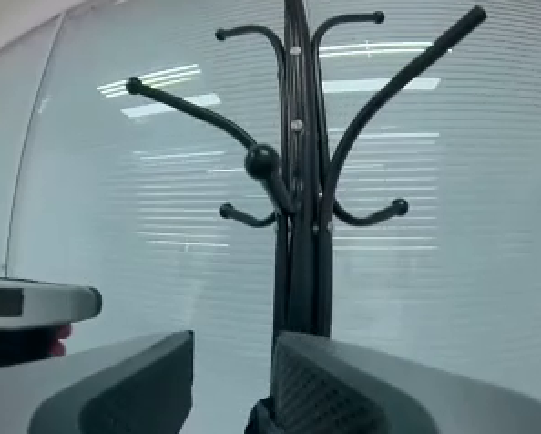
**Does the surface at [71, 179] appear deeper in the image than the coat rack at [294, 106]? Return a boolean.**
True

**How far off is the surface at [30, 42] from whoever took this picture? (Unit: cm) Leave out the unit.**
101.0

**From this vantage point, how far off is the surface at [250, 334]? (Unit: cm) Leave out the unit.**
67.4

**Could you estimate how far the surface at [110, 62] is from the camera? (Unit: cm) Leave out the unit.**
85.9

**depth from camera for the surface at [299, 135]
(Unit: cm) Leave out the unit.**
26.7

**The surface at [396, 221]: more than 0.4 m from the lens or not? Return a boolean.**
True

